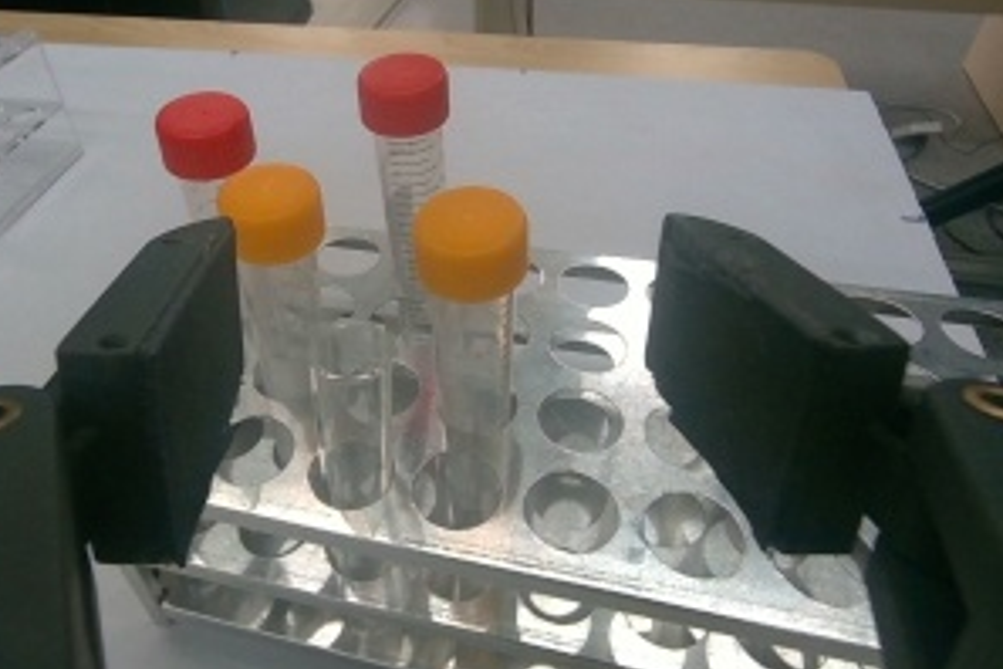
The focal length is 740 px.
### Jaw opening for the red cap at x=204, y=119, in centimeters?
2.0 cm

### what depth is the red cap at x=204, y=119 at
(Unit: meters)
0.159 m

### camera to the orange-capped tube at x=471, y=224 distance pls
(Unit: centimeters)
13.0 cm

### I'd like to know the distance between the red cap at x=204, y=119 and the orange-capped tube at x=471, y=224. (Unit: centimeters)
6.7 cm

